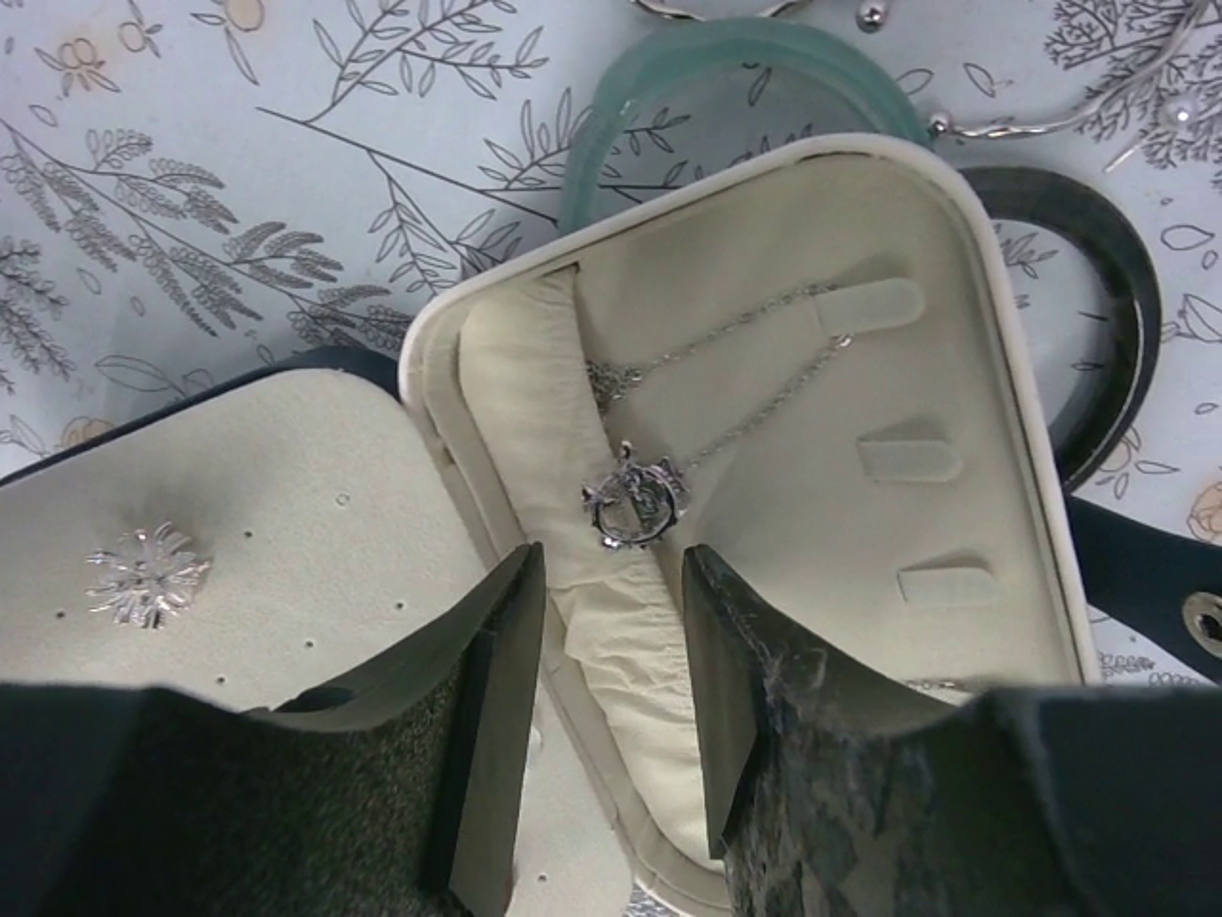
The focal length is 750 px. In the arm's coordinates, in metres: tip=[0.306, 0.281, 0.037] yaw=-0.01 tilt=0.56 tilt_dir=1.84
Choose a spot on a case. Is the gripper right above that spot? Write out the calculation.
Case: pixel (888, 511)
Spot straight below the gripper: (618, 551)
Gap right in the image ≈ 0.050 m
Gap up in the image ≈ 0.016 m
Image right, in the arm's axes = (cos(yaw), sin(yaw)) = (cos(-0.01), sin(-0.01)) = (1.000, -0.010)
Image up, in the arm's axes = (-sin(yaw), cos(yaw)) = (0.010, 1.000)
Move = gap right × image right + gap up × image up = 0.050 × (1.000, -0.010) + 0.016 × (0.010, 1.000) = (0.050, 0.015) m
Target = tip + move = (0.306, 0.281) + (0.050, 0.015) = (0.356, 0.296) m
Distance to move = √(0.050² + 0.015²) = 0.052 m
Lined up (within 0.02 m)? 0.052 ≥ 0.02, so no
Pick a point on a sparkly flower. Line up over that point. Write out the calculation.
Sparkly flower: pixel (149, 581)
Spot straight below the gripper: (618, 551)
Gap right in the image ≈ -0.088 m
Gap up in the image ≈ -0.002 m
Image right, in the arm's axes = (cos(yaw), sin(yaw)) = (cos(-0.01), sin(-0.01)) = (1.000, -0.010)
Image up, in the arm's axes = (-sin(yaw), cos(yaw)) = (0.010, 1.000)
Move = gap right × image right + gap up × image up = -0.088 × (1.000, -0.010) + (-0.002) × (0.010, 1.000) = (-0.088, -0.001) m
Target = tip + move = (0.306, 0.281) + (-0.088, -0.001) = (0.218, 0.280) m
Distance to move = √((-0.088)² + (-0.001)²) = 0.088 m
Lined up before moving (within 0.02 m)? 0.088 ≥ 0.02, so no
